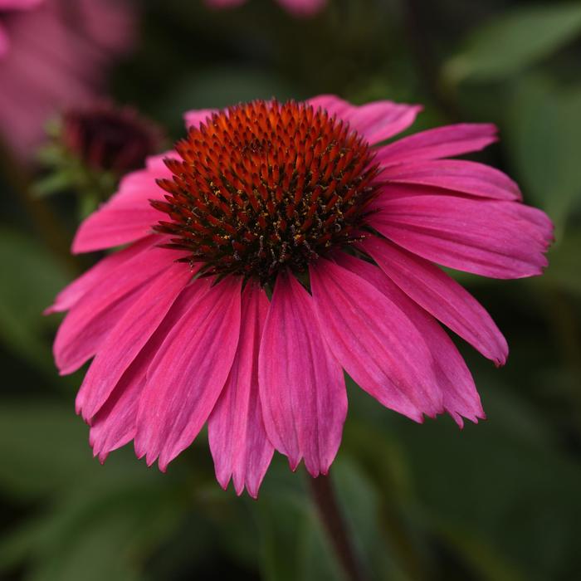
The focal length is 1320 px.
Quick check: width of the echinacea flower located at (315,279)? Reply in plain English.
About 7.8cm, judging by the image.

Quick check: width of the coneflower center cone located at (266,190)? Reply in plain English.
About 3.7cm, judging by the image.

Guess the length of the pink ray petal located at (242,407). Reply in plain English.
Roughly 3.2cm.

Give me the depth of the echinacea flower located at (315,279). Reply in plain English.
Looks like 20.9cm.

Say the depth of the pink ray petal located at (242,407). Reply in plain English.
I'd estimate 19.7cm.

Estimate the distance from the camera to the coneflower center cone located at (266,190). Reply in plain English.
Its depth is about 21.6cm.

